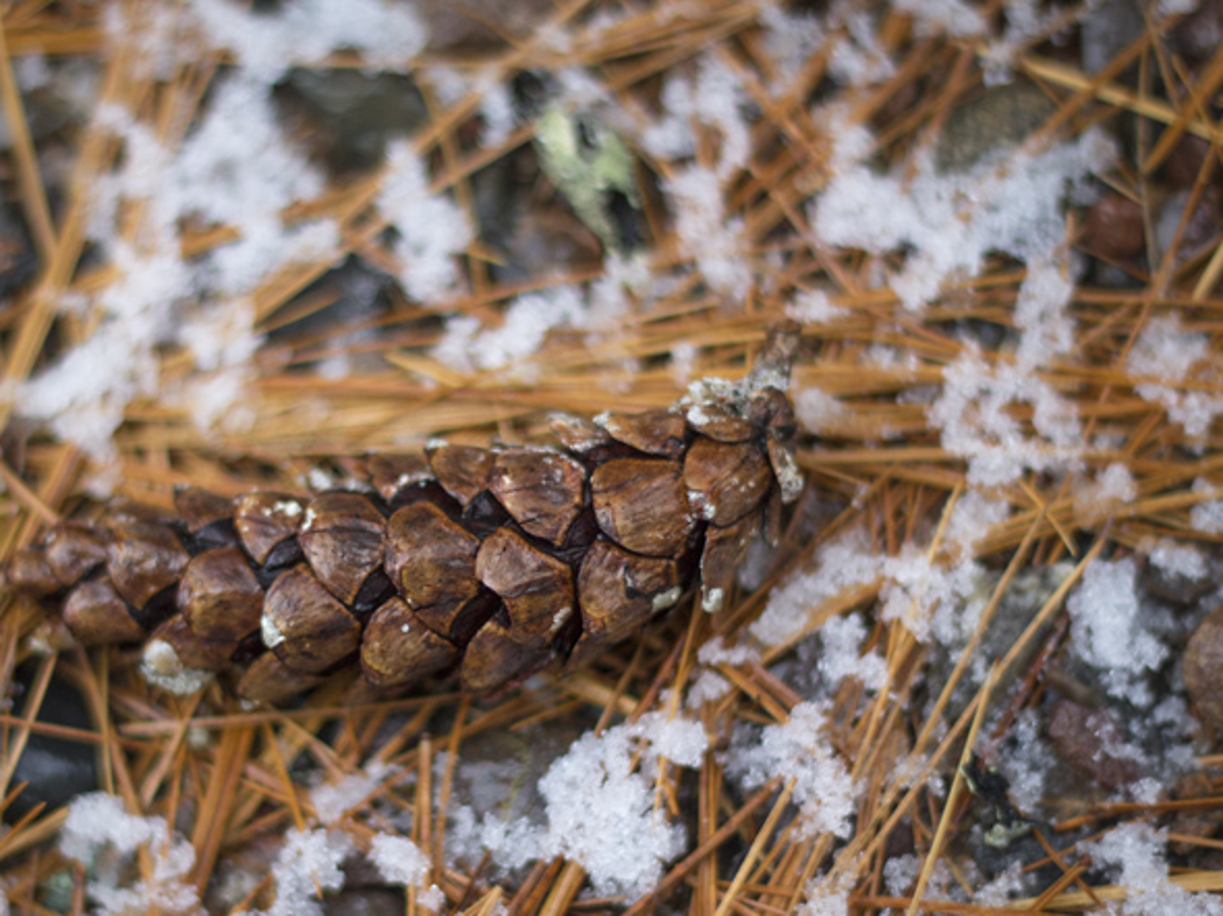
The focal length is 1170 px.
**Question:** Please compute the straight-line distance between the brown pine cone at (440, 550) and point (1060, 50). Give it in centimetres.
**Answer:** 14.6 cm

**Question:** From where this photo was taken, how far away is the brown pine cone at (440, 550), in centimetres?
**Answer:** 16.5 cm

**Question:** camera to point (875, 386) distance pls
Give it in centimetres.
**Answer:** 19.3 cm

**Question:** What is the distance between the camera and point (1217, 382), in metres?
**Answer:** 0.186 m

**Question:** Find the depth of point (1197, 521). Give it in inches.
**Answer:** 7.2 in

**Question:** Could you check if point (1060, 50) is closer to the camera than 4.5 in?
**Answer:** no

